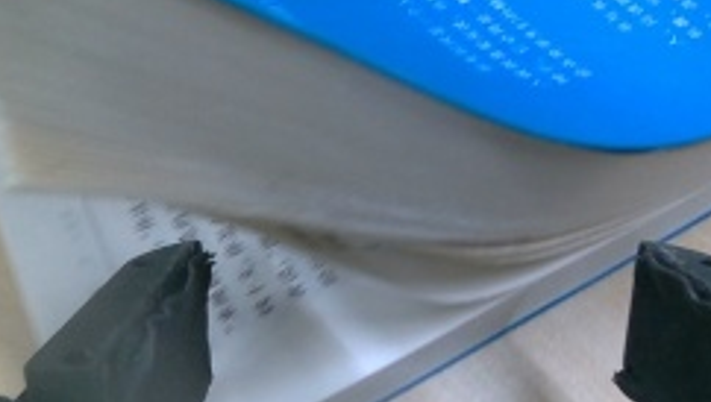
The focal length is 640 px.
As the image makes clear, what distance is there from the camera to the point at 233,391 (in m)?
0.123

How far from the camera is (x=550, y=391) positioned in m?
0.126

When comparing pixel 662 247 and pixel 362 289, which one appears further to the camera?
pixel 362 289

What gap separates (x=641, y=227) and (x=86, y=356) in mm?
110

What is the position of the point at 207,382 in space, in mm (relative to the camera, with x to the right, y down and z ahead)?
(-22, 27, 93)

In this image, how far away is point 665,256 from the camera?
0.287ft

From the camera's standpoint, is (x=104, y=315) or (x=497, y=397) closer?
(x=104, y=315)

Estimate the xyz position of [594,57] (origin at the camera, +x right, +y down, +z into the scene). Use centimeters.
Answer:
(4.6, -2.8, 12.5)

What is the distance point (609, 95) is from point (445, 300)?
0.050 metres

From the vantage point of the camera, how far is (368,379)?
0.124m

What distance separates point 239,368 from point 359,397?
0.081 feet

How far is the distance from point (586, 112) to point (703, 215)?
0.054 m

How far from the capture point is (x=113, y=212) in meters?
0.139

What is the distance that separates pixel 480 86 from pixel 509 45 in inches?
0.52

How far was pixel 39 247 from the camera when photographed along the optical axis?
0.136 meters

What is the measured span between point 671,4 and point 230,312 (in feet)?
0.364

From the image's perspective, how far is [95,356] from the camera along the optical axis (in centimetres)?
6.4

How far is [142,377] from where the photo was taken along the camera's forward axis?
70 mm

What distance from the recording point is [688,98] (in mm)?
119

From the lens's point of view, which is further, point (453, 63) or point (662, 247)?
point (453, 63)

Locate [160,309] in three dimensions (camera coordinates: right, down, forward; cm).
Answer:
(-2.4, 1.3, 7.8)
